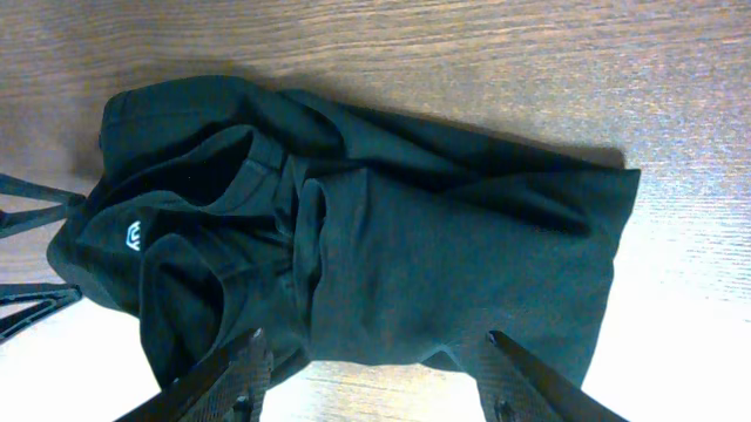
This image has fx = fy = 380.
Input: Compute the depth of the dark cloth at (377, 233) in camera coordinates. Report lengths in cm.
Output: ~22.5 centimetres
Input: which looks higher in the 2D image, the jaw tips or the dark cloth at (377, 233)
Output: the dark cloth at (377, 233)
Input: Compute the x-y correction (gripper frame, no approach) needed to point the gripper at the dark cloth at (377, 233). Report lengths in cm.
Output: right: 0.2 centimetres; down: 3.5 centimetres
